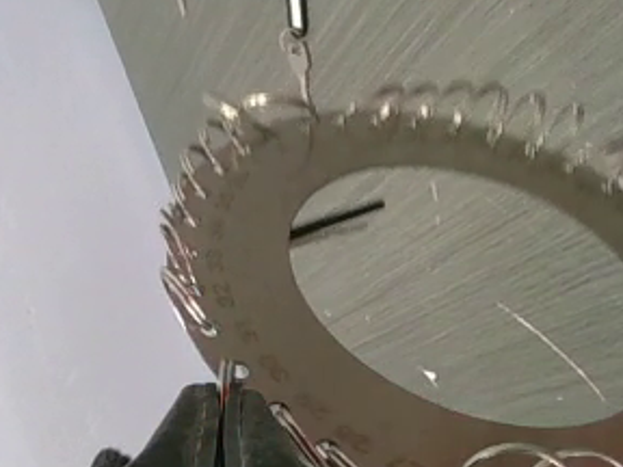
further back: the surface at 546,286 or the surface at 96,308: The surface at 96,308.
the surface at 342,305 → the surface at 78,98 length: 18 inches.
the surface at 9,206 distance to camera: 34 inches.
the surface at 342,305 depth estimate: 25 inches.
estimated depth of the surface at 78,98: 37 inches.
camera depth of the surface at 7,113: 35 inches.
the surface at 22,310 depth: 33 inches.
